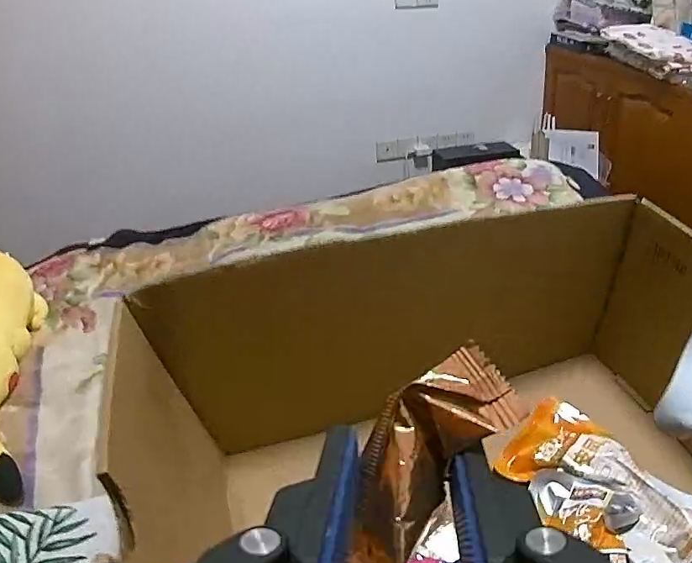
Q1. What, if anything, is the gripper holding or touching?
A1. A shiny copper-coloured foil packet

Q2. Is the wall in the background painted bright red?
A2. No, it is not.

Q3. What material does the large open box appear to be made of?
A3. The large open box appears to be made of brown cardboard.

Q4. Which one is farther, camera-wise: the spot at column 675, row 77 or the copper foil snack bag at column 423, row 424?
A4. the spot at column 675, row 77

